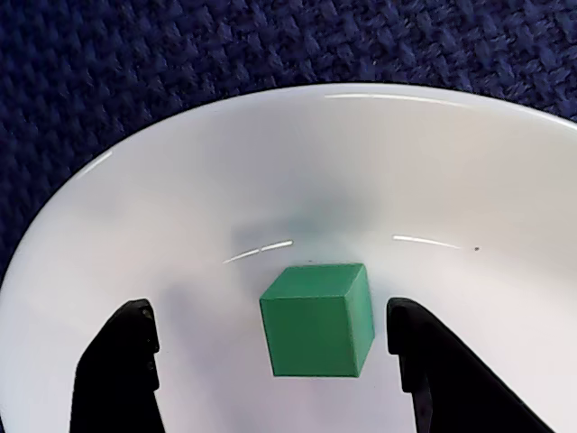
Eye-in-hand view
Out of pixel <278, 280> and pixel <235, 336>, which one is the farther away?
Pixel <235, 336>
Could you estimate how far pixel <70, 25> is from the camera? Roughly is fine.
Approx. 5 inches
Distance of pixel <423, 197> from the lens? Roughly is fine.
Approx. 4 inches
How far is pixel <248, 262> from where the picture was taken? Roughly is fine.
Approx. 5 inches
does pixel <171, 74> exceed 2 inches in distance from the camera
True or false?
True
